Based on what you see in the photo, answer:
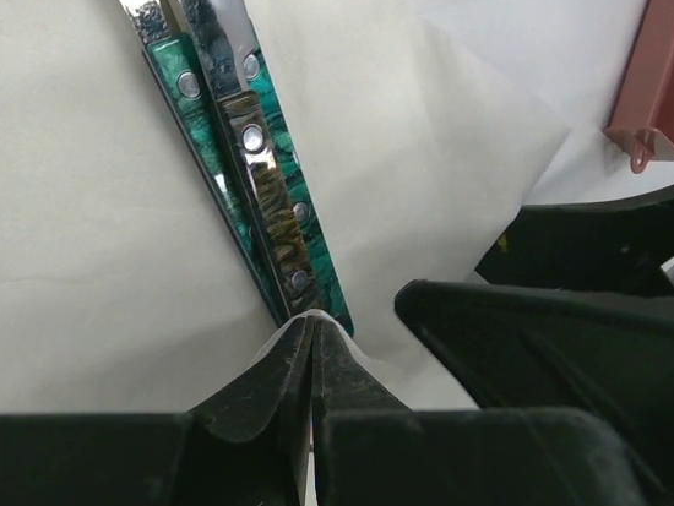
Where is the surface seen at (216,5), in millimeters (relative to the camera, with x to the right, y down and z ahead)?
(-31, -63, 124)

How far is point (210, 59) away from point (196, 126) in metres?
0.017

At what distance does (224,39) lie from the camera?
126mm

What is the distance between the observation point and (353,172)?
0.587ft

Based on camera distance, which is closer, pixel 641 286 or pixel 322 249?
pixel 322 249

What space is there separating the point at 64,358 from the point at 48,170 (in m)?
0.051

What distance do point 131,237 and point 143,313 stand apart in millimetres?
23

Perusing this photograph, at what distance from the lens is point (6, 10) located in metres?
0.112

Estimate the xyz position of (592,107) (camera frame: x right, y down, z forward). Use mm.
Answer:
(138, -78, 261)

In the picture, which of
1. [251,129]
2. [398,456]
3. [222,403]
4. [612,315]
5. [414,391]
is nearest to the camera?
[398,456]

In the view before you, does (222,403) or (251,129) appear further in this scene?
(251,129)

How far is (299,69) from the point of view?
0.159 metres

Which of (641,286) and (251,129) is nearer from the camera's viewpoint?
(251,129)

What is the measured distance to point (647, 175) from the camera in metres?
0.312

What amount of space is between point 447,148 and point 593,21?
4.65 inches

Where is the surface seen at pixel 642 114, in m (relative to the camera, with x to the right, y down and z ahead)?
(0.162, -0.073, 0.257)

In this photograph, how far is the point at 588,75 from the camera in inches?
9.99

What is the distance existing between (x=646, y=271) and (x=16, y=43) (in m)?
0.218

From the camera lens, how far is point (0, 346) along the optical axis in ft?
0.401

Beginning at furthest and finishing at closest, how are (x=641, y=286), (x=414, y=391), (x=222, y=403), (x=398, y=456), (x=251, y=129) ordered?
(x=414, y=391), (x=641, y=286), (x=251, y=129), (x=222, y=403), (x=398, y=456)

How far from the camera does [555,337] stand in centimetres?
12.1

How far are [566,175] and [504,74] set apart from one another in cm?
7.6

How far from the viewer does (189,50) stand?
0.125m
